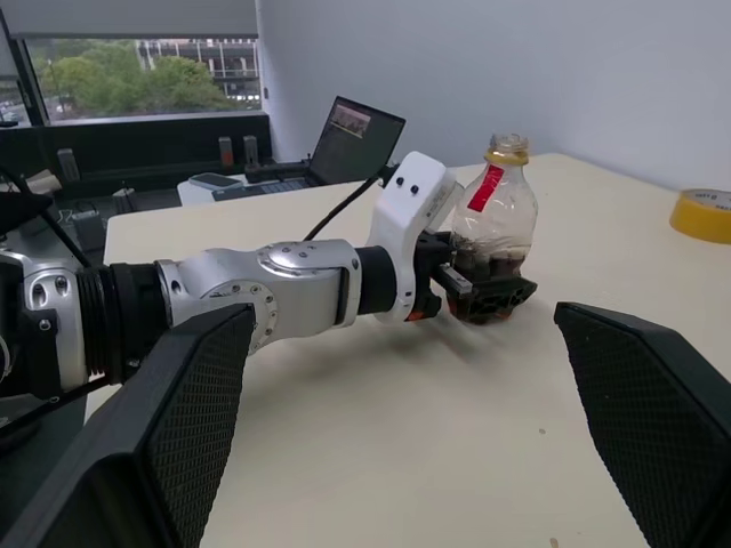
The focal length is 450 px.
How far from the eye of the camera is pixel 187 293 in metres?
0.239

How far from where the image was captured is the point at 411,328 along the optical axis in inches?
14.70

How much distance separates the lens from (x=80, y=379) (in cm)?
22.1

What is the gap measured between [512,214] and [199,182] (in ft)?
2.976

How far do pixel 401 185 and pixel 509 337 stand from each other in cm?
15.4

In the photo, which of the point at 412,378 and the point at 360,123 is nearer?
the point at 412,378

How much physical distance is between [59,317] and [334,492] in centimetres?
16.5

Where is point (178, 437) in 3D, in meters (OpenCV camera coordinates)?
(-0.026, 0.023, 0.064)

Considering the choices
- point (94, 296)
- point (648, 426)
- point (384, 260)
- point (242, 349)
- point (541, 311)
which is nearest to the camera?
point (648, 426)

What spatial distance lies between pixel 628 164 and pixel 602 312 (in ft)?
2.511

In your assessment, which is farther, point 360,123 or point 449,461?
point 360,123

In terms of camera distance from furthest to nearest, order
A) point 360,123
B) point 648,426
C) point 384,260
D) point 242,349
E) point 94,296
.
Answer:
point 360,123 → point 384,260 → point 94,296 → point 242,349 → point 648,426

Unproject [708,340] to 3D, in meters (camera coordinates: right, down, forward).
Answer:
(0.279, 0.053, 0.360)

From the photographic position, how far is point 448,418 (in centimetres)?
29.2

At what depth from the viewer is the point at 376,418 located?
0.290 m

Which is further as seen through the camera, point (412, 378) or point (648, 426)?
point (412, 378)

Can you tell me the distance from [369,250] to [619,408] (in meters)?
0.243

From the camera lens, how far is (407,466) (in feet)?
0.853

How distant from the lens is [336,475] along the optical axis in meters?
0.254

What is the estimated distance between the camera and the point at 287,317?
277 millimetres

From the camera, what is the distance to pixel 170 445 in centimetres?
6.2

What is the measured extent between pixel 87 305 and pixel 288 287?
10.4 centimetres

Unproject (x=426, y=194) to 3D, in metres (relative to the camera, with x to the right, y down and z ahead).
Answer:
(0.042, -0.052, 0.293)
